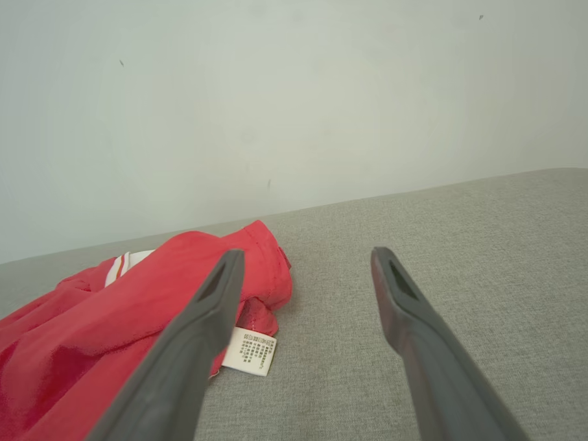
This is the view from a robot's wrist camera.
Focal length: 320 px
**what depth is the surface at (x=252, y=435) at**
17 centimetres

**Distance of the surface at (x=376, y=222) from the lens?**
36 centimetres

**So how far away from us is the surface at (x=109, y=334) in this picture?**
20 centimetres

